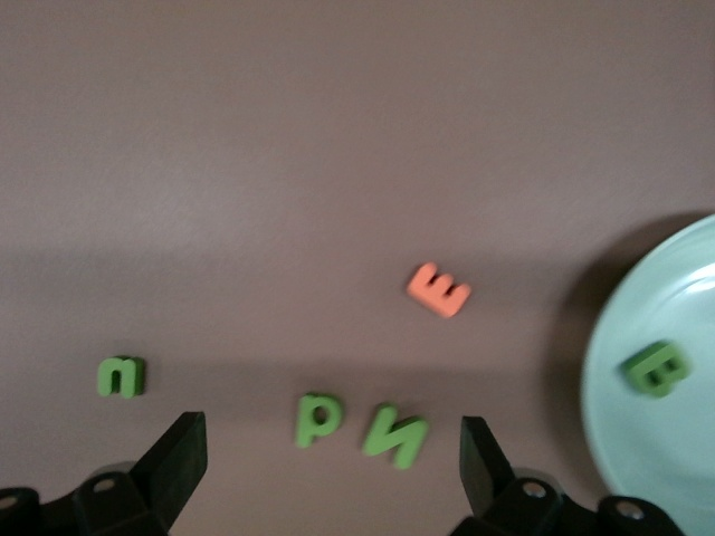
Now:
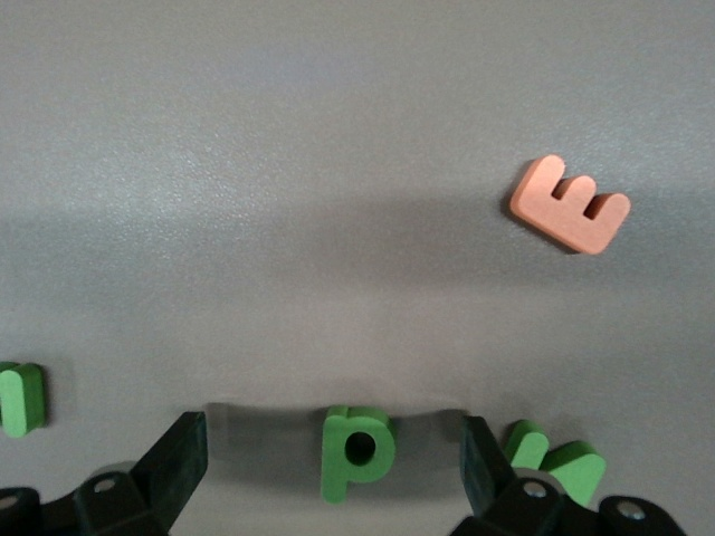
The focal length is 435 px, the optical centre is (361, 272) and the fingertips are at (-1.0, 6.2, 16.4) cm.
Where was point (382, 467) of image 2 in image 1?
[331, 426]
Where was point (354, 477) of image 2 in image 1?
[316, 432]
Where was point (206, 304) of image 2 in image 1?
[238, 323]
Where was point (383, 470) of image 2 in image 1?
[332, 428]
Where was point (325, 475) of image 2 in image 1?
[300, 430]
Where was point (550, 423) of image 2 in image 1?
[403, 403]
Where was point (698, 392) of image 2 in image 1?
[494, 392]
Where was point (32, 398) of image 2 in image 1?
[138, 376]
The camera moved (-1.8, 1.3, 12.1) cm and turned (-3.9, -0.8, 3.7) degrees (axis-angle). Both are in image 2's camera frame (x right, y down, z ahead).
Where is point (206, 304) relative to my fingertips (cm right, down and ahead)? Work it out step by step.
Same point in image 1: (238, 323)
Lens distortion: small
Corrected for the turn = (238, 323) rotated by (3.9, 0.8, -3.7) degrees = (248, 301)
Parallax in x = 248 - 206 = 42 px
Pixels from centre = 248 - 361 = -113 px
Depth = (focal length * move right - pixels from centre * move ahead) / parallax = (435 * (-1.8) - (-113) * 12.1) / 42 = (-783 - (-1367.3)) / 42 = 584.3 / 42 = 13.9 cm
Right of the camera = (x - centre x) * depth / focal length = (206 - 361) * 13.9 / 435 = -5.0 cm
Down from the camera = (y - centre y) * depth / focal length = (304 - 272) * 13.9 / 435 = 1.0 cm
From the fingertips = (right, down, depth) - fingertips = (-5.0, 1.0, 13.9) - (-1.0, 6.2, 16.4) = (-4.0, -5.2, -2.5) cm
Between the fingers? no
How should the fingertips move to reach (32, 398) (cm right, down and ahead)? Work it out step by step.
Same point in image 1: (138, 376)
Lens distortion: small
Corrected for the turn = (138, 376) rotated by (3.9, 0.8, -3.7) degrees = (155, 358)
Parallax in x = 155 - 32 = 123 px
Pixels from centre = 155 - 361 = -206 px
Depth = (focal length * move right - pixels from centre * move ahead) / parallax = (435 * (-1.8) - (-206) * 12.1) / 123 = (-783 - (-2492.6)) / 123 = 1709.6 / 123 = 13.9 cm
Right of the camera = (x - centre x) * depth / focal length = (32 - 361) * 13.9 / 435 = -10.5 cm
Down from the camera = (y - centre y) * depth / focal length = (398 - 272) * 13.9 / 435 = 4.0 cm
From the fingertips = (right, down, depth) - fingertips = (-10.5, 4.0, 13.9) - (-1.0, 6.2, 16.4) = (-9.5, -2.2, -2.5) cm
Between the fingers? no
